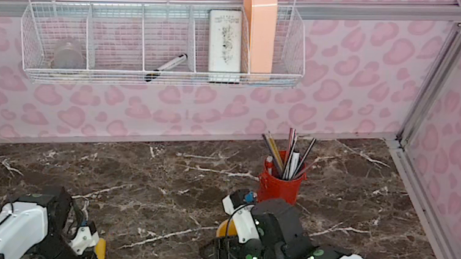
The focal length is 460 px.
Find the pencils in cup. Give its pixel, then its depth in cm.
(289, 164), 104.7 cm
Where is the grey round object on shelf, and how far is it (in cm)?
(67, 58), 98.1 cm
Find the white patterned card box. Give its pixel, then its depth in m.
(225, 26), 0.932 m
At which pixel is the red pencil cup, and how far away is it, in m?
(290, 188), 1.050 m
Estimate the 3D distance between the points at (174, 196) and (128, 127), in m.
0.262
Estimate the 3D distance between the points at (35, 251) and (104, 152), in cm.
48.4
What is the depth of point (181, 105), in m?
1.196
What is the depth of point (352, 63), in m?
1.104
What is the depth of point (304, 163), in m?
1.020
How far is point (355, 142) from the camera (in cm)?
123.9
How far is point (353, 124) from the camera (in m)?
1.250
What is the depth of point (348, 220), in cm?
106.6
